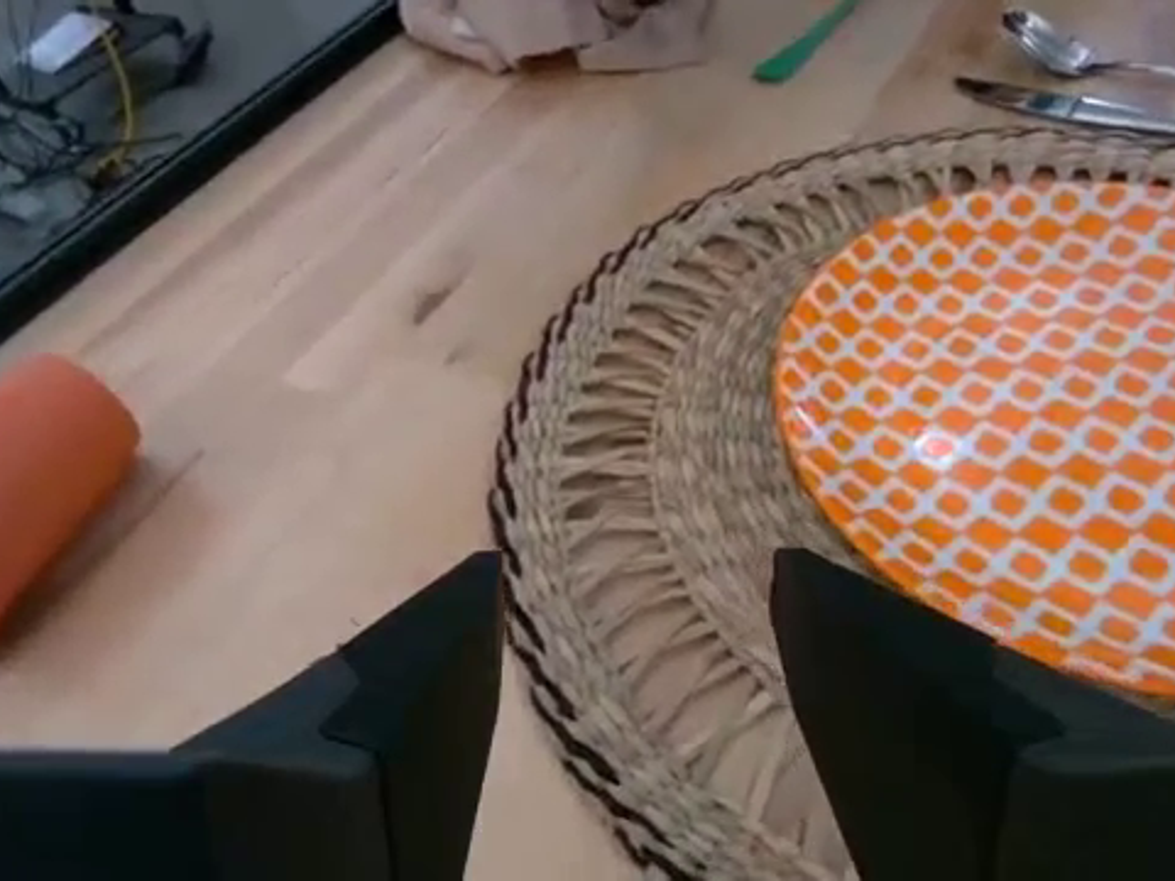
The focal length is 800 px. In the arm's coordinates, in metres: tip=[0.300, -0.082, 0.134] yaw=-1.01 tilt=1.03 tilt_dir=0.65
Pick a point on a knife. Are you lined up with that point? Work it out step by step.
Knife: pixel (1075, 108)
Spot straight below the gripper: (680, 832)
Error right in the image ≈ 0.223 m
Error up in the image ≈ 0.318 m
Image right, in the arm's axes = (cos(yaw), sin(yaw)) = (cos(-1.01), sin(-1.01)) = (0.532, -0.847)
Image up, in the arm's axes = (-sin(yaw), cos(yaw)) = (0.847, 0.532)
Move = error right × image right + error up × image up = 0.223 × (0.532, -0.847) + 0.318 × (0.847, 0.532) = (0.388, -0.020) m
Goal = tip + move = (0.300, -0.082) + (0.388, -0.020) = (0.688, -0.102) m
Distance to move = √(0.388² + (-0.020)²) = 0.389 m
Lined up (within 0.02 m)? 0.389 ≥ 0.02, so no
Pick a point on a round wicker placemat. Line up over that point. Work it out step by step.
Round wicker placemat: pixel (649, 502)
Spot straight below the gripper: (680, 832)
Error right in the image ≈ -0.001 m
Error up in the image ≈ 0.111 m
Image right, in the arm's axes = (cos(yaw), sin(yaw)) = (cos(-1.01), sin(-1.01)) = (0.532, -0.847)
Image up, in the arm's axes = (-sin(yaw), cos(yaw)) = (0.847, 0.532)
Move = error right × image right + error up × image up = -0.001 × (0.532, -0.847) + 0.111 × (0.847, 0.532) = (0.093, 0.060) m
Goal = tip + move = (0.300, -0.082) + (0.093, 0.060) = (0.393, -0.022) m
Distance to move = √(0.093² + 0.060²) = 0.111 m
Already lined up (within 0.02 m)? 0.111 ≥ 0.02, so no
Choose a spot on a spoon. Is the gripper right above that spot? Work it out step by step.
Spoon: pixel (1063, 57)
Spot straight below the gripper: (680, 832)
Error right in the image ≈ 0.231 m
Error up in the image ≈ 0.359 m
Image right, in the arm's axes = (cos(yaw), sin(yaw)) = (cos(-1.01), sin(-1.01)) = (0.532, -0.847)
Image up, in the arm's axes = (-sin(yaw), cos(yaw)) = (0.847, 0.532)
Move = error right × image right + error up × image up = 0.231 × (0.532, -0.847) + 0.359 × (0.847, 0.532) = (0.427, -0.005) m
Goal = tip + move = (0.300, -0.082) + (0.427, -0.005) = (0.727, -0.087) m
Distance to move = √(0.427² + (-0.005)²) = 0.427 m
Lined up (within 0.02 m)? 0.427 ≥ 0.02, so no
